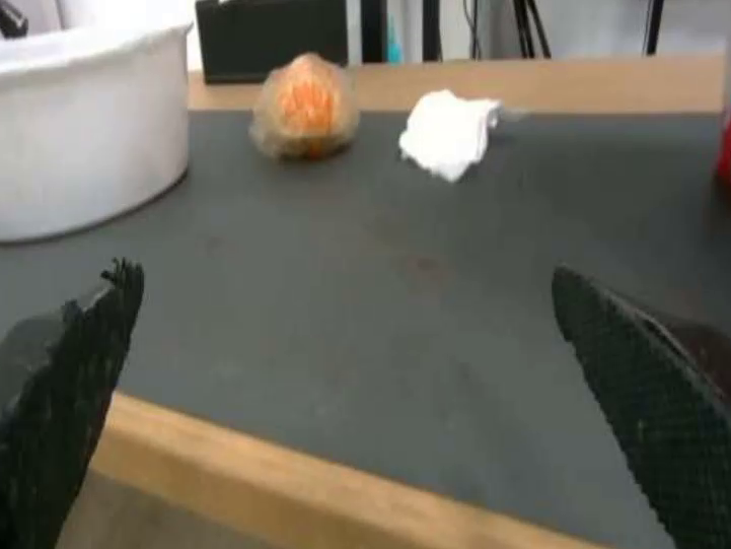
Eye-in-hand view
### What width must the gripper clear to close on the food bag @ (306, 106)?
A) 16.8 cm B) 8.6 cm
B

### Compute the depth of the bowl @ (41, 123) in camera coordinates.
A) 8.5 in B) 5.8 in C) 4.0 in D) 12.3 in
D

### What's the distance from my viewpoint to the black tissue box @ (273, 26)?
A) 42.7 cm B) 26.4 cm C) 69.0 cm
C

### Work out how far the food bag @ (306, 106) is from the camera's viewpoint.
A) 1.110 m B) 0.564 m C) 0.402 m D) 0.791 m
C

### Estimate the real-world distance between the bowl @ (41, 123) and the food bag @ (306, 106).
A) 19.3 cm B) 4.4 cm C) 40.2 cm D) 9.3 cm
A

